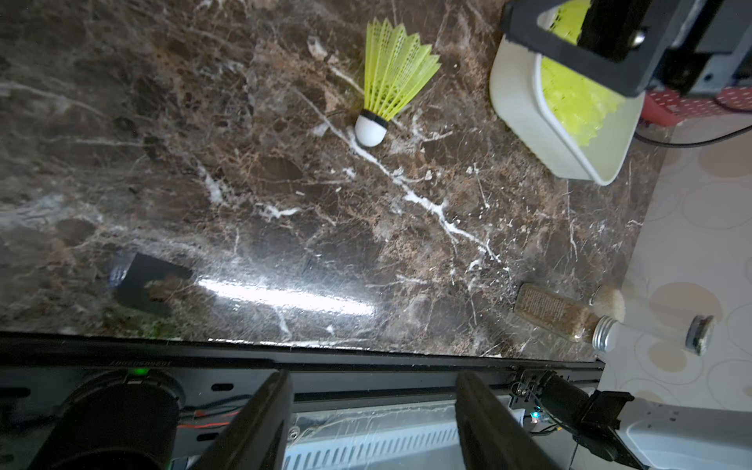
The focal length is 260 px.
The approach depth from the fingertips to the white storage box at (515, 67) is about 0.242 m.
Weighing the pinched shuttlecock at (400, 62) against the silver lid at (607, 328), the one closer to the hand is the pinched shuttlecock.
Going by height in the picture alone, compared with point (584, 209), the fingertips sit lower.
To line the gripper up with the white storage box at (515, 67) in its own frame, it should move 0.144 m to the right and 0.109 m up.
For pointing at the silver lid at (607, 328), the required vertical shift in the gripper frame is down.
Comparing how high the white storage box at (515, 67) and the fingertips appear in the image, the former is higher.
